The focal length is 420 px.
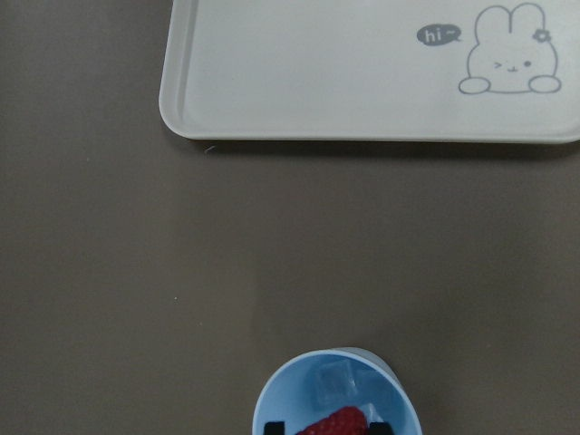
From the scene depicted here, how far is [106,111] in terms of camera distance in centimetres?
35.3

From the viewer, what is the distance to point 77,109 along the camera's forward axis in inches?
14.25

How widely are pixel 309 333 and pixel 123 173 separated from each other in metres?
0.195

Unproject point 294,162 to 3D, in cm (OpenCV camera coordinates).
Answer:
(0.2, -3.8, 30.0)

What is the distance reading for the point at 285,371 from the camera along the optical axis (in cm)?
22.4

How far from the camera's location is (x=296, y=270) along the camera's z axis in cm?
28.8

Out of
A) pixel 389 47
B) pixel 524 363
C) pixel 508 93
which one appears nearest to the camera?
pixel 524 363

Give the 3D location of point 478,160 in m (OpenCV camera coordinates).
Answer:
(0.119, -0.035, 0.267)

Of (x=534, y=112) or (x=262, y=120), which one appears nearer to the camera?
(x=534, y=112)

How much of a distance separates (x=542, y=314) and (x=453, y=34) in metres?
0.188

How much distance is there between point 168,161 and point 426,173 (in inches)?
7.61

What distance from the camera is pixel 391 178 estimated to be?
0.280 m

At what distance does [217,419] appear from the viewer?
287mm

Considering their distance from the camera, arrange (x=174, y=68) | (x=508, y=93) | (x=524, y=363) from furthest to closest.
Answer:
(x=174, y=68), (x=508, y=93), (x=524, y=363)

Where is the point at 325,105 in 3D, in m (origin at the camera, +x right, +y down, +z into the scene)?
(0.025, -0.079, 0.299)

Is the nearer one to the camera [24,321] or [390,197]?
[390,197]

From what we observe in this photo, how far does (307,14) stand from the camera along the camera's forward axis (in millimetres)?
315

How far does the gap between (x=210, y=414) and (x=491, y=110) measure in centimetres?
27.6

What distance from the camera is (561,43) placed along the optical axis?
0.865ft

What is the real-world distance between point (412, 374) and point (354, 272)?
7.1cm

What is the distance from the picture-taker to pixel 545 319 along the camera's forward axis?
24.4 cm

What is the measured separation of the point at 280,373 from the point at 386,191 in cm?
13.5
